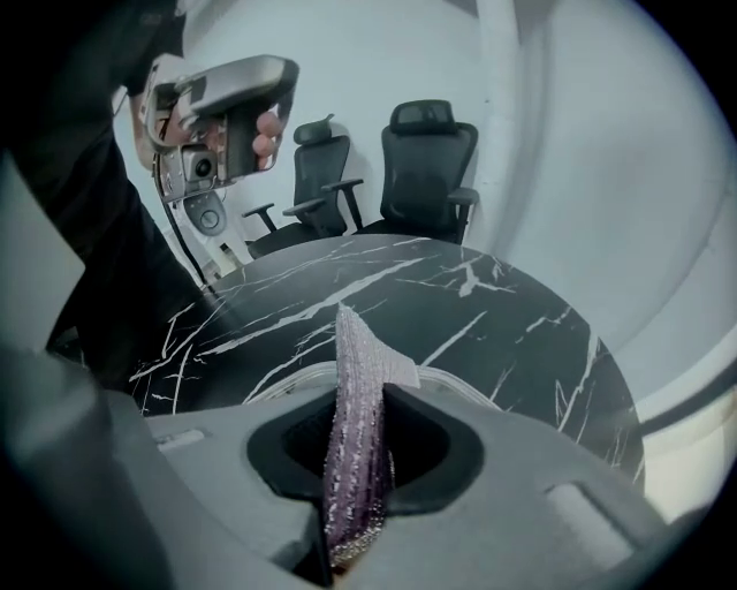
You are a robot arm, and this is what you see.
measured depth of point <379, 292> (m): 0.247
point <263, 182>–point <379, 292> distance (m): 1.769
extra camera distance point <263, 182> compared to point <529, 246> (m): 0.728
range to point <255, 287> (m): 0.276
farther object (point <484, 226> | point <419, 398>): point <484, 226>
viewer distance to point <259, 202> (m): 1.414
